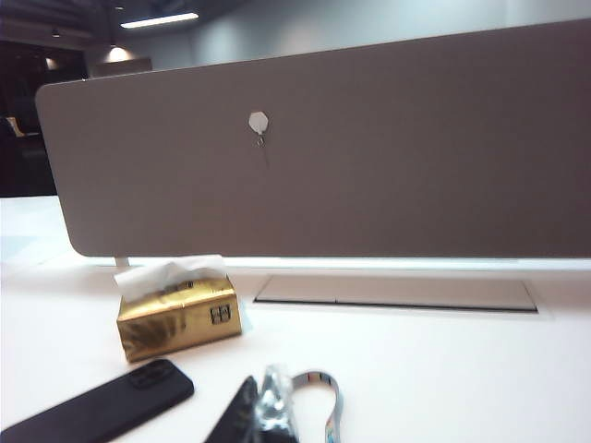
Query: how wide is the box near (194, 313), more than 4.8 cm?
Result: Yes
